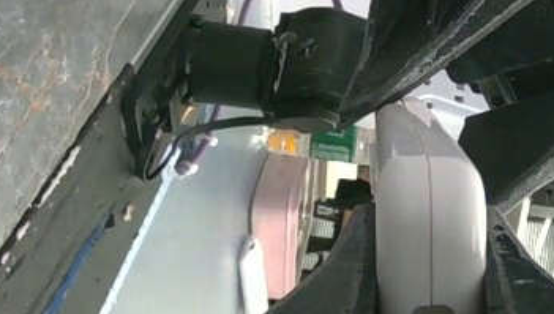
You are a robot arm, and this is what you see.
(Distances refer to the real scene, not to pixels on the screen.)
* **point (8, 108) ↔ point (393, 190) distance:** 10.6 in.
* **depth at point (8, 108):** 13.2 in.
* **line length point (21, 213) to point (48, 57):** 3.0 in.
* **lens-to-point (253, 52) distance:** 20.1 in.
* **distance from camera to point (24, 112):** 13.7 in.
* **estimated 3D distance, point (24, 112) to point (253, 52):** 7.8 in.
* **point (48, 57) or point (393, 190) nearer camera:** Point (393, 190).
